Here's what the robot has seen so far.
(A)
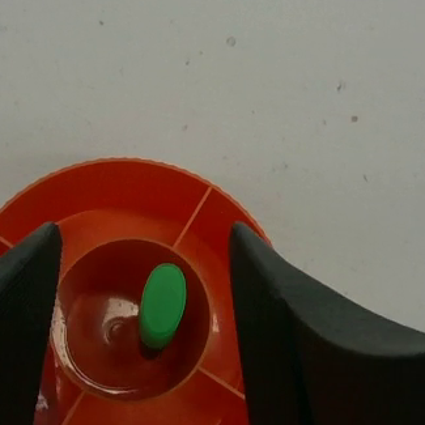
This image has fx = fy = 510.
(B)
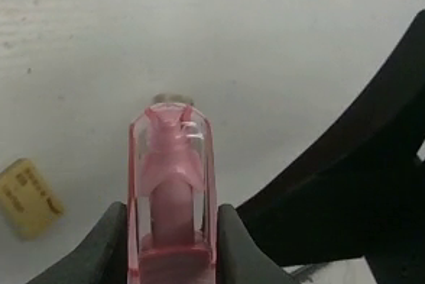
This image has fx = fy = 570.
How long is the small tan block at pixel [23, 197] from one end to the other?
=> About 33 millimeters.
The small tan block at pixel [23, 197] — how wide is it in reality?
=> It measures about 24 millimeters.
